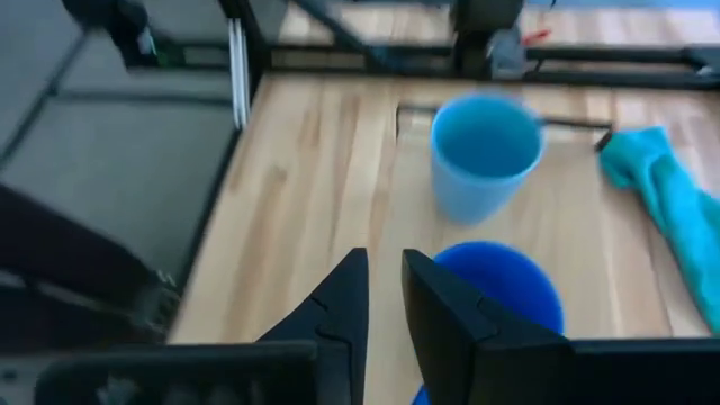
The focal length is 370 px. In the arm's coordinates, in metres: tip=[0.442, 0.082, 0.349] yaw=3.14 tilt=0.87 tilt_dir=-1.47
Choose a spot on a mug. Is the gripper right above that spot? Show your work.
Mug: at (494, 280)
Going straight down, the gripper lands at: (404, 353)
Error right in the image: about 0.066 m
Error up in the image: about 0.040 m
Image right, in the arm's axes = (cos(yaw), sin(yaw)) = (cos(3.14), sin(3.14)) = (-1.000, 0.002)
Image up, in the arm's axes = (-sin(yaw), cos(yaw)) = (-0.002, -1.000)
Move = error right * image right + error up * image up = 0.066 * (-1.000, 0.002) + 0.040 * (-0.002, -1.000) = (-0.066, -0.040) m
New position = tip + move = (0.442, 0.082) + (-0.066, -0.040) = (0.376, 0.042) m
Distance to move = sqrt((-0.066)^2 + (-0.040)^2) = 0.077 m
Lined up (within 0.02 m)? 0.077 >= 0.02, so no
